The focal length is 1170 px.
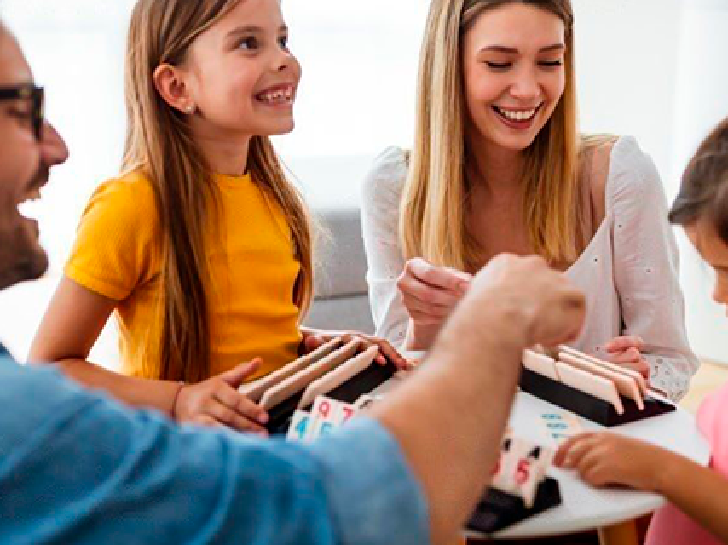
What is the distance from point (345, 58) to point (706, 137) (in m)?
2.43

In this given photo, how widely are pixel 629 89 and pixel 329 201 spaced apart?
4.47ft

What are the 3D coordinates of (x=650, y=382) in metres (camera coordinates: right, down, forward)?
(0.51, 0.20, 2.13)

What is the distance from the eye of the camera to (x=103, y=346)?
3.23 m

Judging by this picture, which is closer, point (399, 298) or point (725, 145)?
point (725, 145)

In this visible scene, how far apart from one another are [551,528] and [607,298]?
1.12 meters

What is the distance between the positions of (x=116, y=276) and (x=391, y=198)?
2.78ft

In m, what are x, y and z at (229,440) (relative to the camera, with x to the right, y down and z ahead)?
(-0.11, 0.13, 0.92)

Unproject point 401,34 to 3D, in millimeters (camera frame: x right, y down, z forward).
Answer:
(124, -787, 3888)

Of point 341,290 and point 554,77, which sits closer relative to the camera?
point 554,77

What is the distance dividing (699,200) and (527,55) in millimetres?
843

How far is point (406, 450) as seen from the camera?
3.10 ft

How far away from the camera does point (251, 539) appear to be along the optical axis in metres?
0.87

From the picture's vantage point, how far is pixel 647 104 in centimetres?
414

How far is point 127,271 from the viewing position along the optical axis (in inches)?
67.4

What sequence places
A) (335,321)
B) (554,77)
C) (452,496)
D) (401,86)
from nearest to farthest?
(452,496)
(554,77)
(335,321)
(401,86)

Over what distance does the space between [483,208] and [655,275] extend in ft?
1.17

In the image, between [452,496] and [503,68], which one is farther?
[503,68]

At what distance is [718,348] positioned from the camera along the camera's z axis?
4119mm

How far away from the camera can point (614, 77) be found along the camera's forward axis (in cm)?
416

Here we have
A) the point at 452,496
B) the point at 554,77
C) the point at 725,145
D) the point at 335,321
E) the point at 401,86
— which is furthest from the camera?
the point at 401,86

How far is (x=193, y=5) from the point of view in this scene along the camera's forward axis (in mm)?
1819

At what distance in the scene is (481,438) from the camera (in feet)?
3.23
